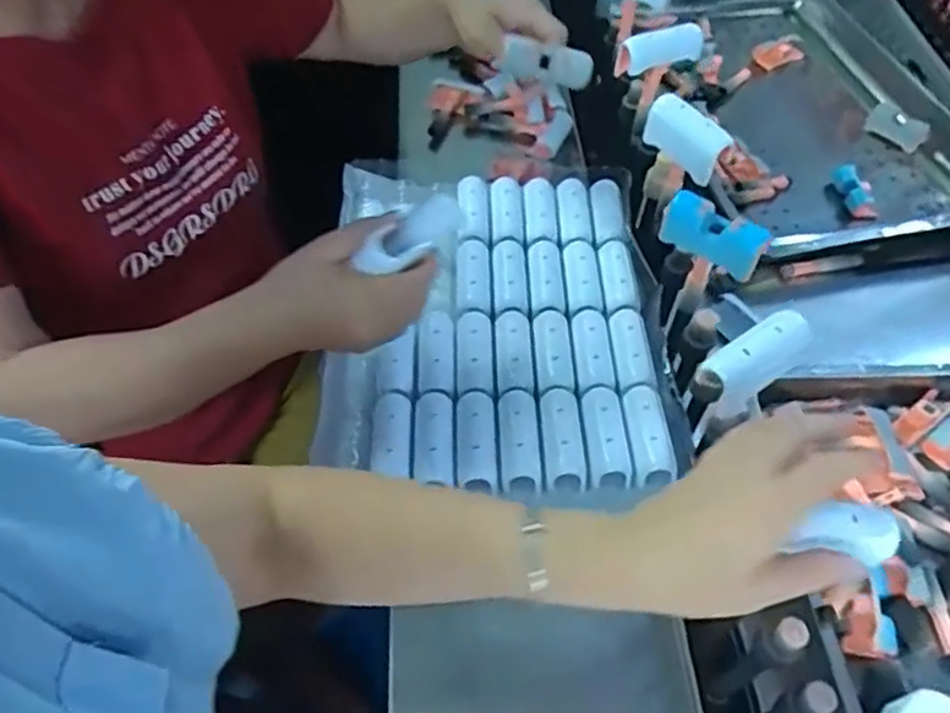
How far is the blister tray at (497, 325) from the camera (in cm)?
60.1
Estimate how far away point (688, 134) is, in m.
0.58
